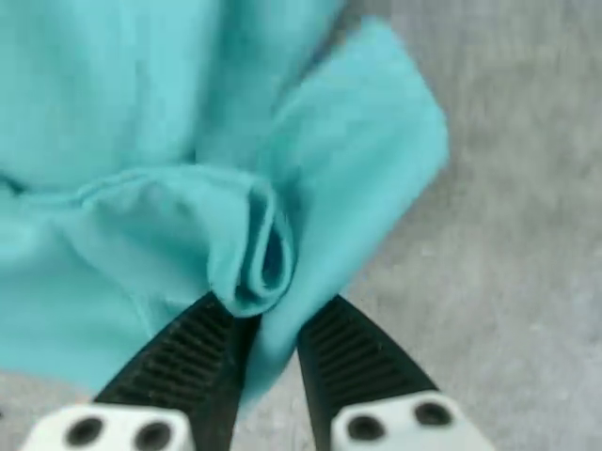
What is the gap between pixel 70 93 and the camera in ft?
0.361

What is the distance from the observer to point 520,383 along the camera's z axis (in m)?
0.178

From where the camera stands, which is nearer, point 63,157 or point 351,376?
point 351,376

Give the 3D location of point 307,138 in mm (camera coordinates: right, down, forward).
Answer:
(3, -22, 116)

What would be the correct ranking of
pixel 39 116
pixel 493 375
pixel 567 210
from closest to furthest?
pixel 39 116
pixel 567 210
pixel 493 375

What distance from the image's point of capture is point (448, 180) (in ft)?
0.436

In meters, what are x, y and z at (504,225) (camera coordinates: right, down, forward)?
(0.069, 0.002, 0.142)

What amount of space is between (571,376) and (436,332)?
0.069m

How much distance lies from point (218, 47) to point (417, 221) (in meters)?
0.080

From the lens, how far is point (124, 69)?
108 mm

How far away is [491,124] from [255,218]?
0.243 feet

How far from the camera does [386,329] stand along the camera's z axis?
0.520ft

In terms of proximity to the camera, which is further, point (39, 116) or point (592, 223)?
point (592, 223)

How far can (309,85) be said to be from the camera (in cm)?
11.2

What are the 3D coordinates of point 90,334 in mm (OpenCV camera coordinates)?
(-64, 36, 135)

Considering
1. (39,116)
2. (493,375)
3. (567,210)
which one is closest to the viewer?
(39,116)

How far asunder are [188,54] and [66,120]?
0.038 meters

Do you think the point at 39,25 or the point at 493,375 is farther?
the point at 493,375

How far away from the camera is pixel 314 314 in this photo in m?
0.112

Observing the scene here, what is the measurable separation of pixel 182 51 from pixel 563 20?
100mm

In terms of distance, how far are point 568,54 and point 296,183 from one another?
0.273 ft

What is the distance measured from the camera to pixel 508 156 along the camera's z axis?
0.131m

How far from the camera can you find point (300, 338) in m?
0.107
